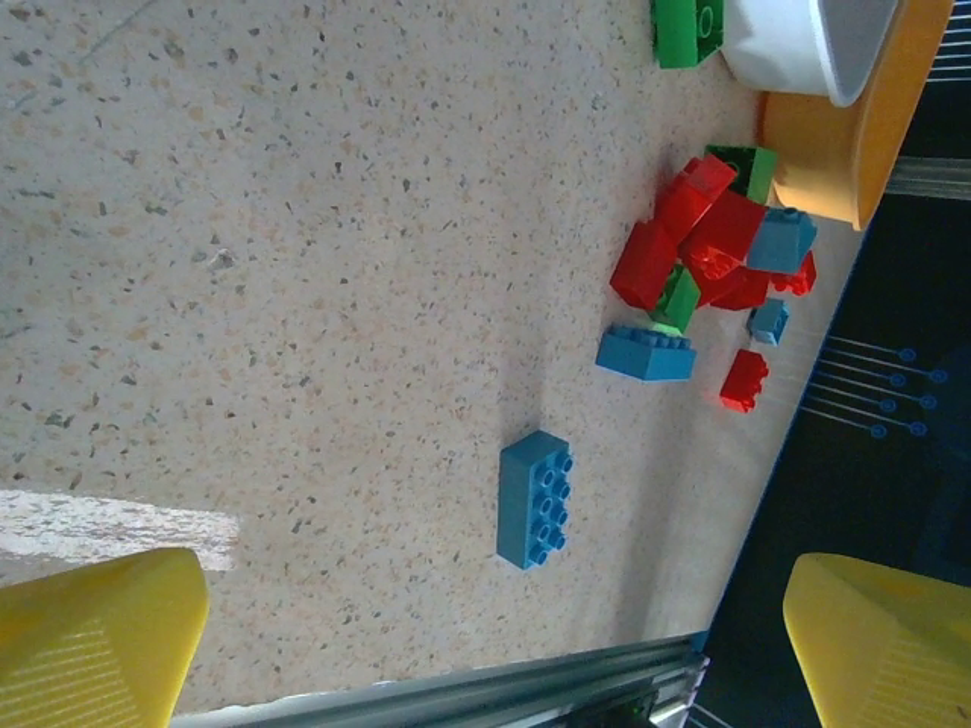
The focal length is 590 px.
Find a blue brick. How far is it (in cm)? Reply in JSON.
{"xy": [786, 234], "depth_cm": 36.7}
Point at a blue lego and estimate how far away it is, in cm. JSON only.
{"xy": [537, 463], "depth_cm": 28.0}
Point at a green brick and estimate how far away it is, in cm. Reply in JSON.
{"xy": [689, 26], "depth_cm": 26.9}
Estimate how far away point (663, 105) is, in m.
0.312
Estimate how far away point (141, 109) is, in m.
0.138
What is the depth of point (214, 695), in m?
0.199
